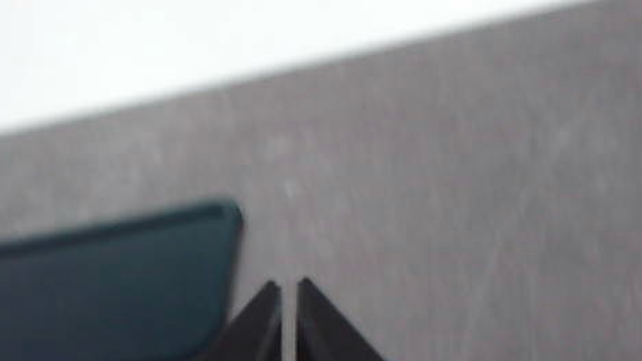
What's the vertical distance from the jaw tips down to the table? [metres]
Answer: 0.170 meters
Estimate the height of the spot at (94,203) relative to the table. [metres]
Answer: 0.000 meters
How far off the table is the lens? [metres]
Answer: 0.252 meters
